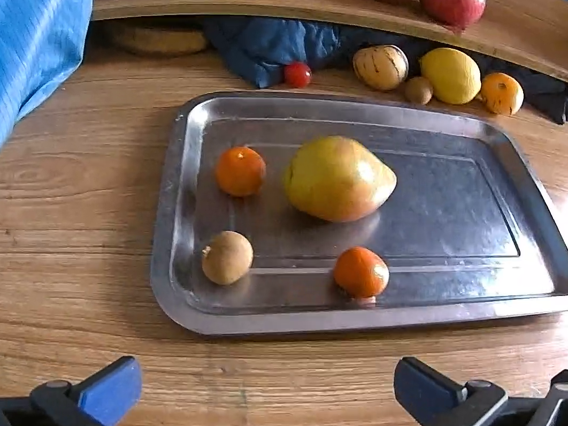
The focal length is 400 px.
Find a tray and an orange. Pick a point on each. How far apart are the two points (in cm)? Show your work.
Tray: pixel (467, 237), depth ≈ 25.8 cm
Orange: pixel (238, 169), depth ≈ 24.5 cm
Difference in the image plane ≈ 16.7 cm
Depth difference = 25.8 − 24.5 = 1.3 cm
Distance = √(difference in the image plane² + depth difference²) = √(16.7² + 1.3²) = 16.8 cm
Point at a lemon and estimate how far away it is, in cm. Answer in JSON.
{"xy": [452, 73], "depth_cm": 31.3}
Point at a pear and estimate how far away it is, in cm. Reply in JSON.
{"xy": [334, 179], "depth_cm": 21.6}
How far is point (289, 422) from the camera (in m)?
0.188
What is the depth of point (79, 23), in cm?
29.3
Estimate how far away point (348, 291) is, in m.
0.215
